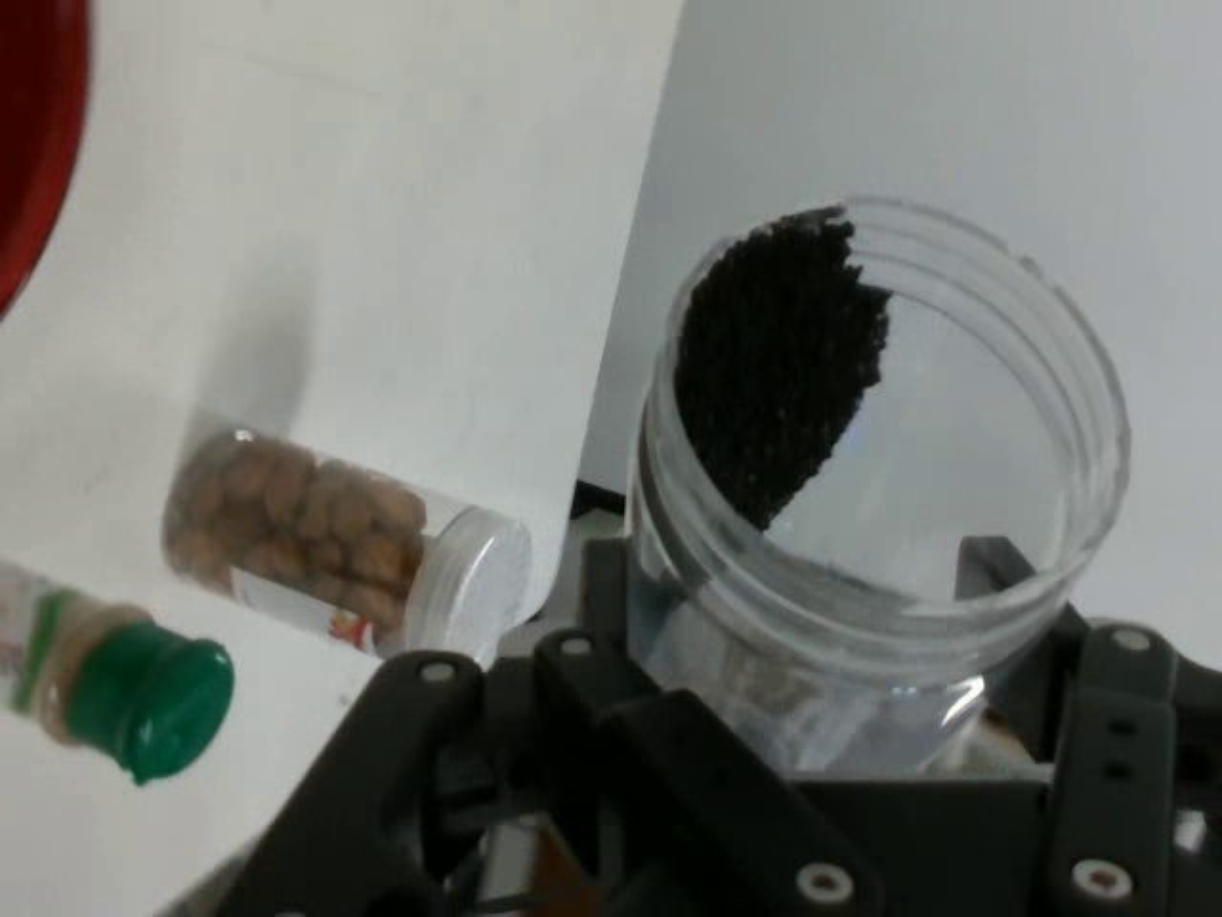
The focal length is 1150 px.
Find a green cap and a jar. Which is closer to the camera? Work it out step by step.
Green cap: at (149, 698), depth ≈ 27.9 cm
Jar: at (319, 543), depth ≈ 40.6 cm
Compare the depths: 27.9 < 40.6
Closer to the camera: green cap
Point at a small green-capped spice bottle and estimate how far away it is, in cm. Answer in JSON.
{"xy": [111, 682], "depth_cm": 28.2}
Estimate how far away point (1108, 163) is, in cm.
79.1
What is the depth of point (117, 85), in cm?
34.1
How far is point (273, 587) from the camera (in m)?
0.410
